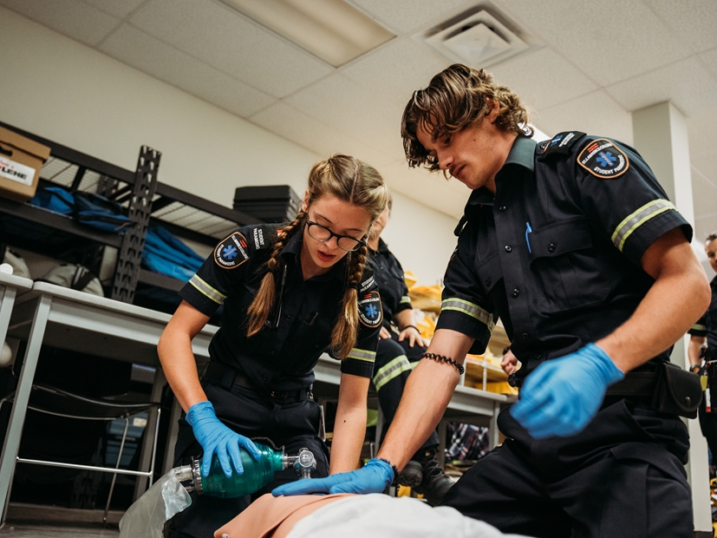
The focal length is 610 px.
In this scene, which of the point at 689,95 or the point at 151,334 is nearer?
the point at 151,334

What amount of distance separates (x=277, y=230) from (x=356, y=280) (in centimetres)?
25

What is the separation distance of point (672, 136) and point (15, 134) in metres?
3.76

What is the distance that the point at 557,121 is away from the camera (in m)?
4.33

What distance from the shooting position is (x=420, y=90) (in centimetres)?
135

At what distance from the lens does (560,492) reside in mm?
1023

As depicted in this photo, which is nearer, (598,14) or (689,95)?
(598,14)

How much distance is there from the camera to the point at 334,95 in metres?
4.20

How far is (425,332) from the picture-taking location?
3.93 m

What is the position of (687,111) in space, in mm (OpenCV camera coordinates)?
(2194, -1048, 4127)

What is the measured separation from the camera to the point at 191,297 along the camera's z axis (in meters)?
1.56

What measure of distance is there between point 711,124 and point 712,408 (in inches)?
95.8

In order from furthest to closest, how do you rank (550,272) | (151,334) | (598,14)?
(598,14) → (151,334) → (550,272)

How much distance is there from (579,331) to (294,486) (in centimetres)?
55

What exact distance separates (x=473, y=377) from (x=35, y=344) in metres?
2.86

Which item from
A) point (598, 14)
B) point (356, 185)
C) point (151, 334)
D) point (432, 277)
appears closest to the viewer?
point (356, 185)

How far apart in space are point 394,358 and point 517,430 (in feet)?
5.72

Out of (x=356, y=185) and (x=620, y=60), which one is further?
(x=620, y=60)

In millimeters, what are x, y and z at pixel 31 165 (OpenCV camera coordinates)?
(-1456, -461, 2715)

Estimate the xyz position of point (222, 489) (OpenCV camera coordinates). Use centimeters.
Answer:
(-30, 48, 134)

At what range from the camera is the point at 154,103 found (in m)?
4.16

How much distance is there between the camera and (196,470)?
4.48 ft

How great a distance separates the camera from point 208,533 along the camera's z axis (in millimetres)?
1350
